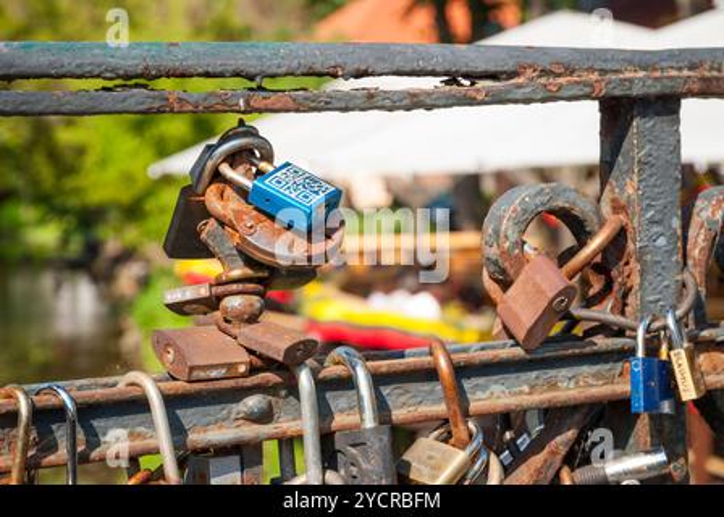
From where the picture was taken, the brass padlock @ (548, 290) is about 0.912 metres away.
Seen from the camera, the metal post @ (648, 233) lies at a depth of 0.969 metres.
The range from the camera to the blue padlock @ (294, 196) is 0.863 metres.
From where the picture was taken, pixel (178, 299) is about 0.890 metres away.
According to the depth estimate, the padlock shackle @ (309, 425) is 0.861 metres from the camera.
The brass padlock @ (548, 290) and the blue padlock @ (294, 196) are 0.138 metres apart.
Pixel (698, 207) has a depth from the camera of 0.988 metres.
